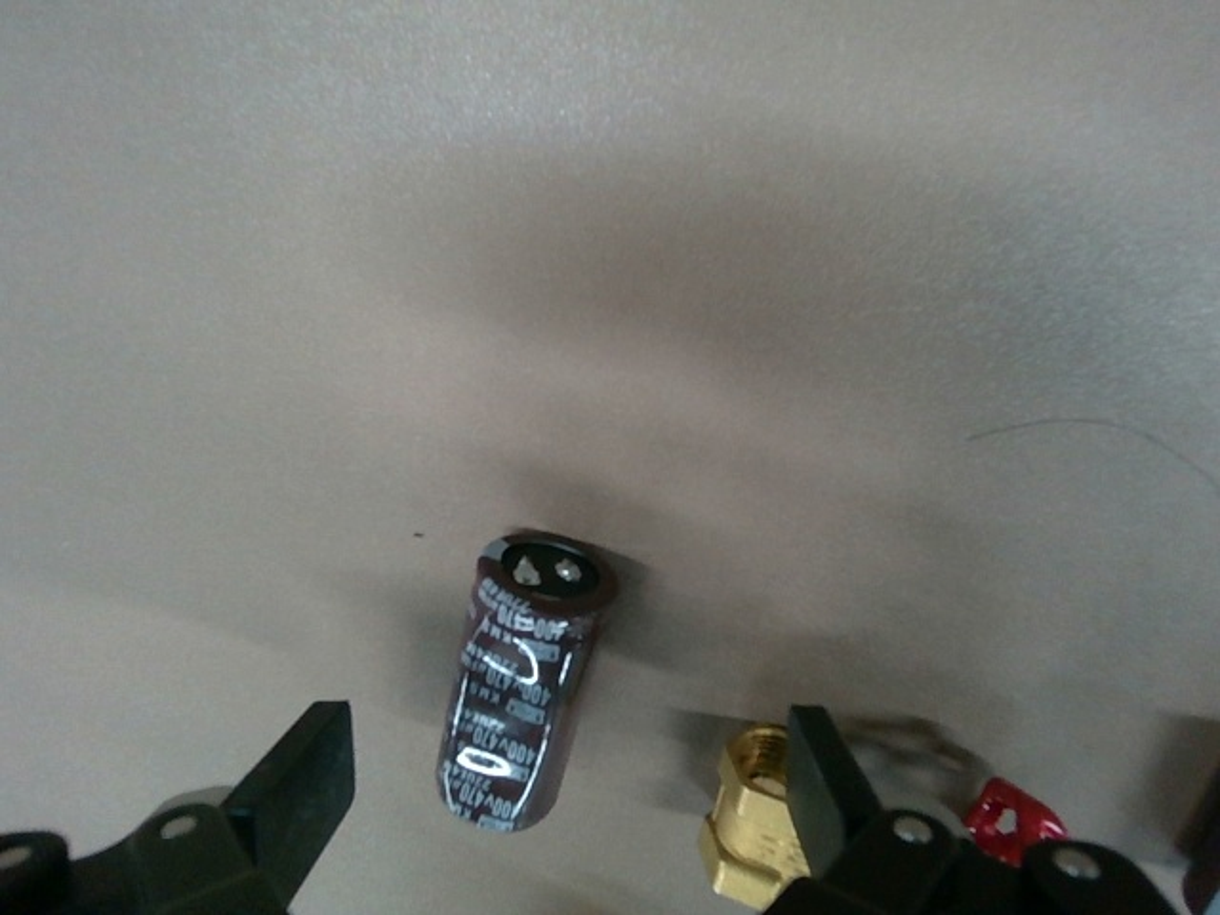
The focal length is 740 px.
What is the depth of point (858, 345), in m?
0.15
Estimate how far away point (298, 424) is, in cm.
16.1
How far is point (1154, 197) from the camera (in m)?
0.13
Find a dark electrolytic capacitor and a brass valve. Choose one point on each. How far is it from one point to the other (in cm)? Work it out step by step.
Dark electrolytic capacitor: at (544, 589), depth ≈ 14.7 cm
Brass valve: at (752, 853), depth ≈ 17.0 cm
Offset in the image plane ≈ 7.9 cm
Depth offset = 17.0 - 14.7 = 2.3 cm
Total distance = sqrt(offset in the image plane^2 + depth offset^2) = sqrt(7.9^2 + 2.3^2) = 8.2 cm
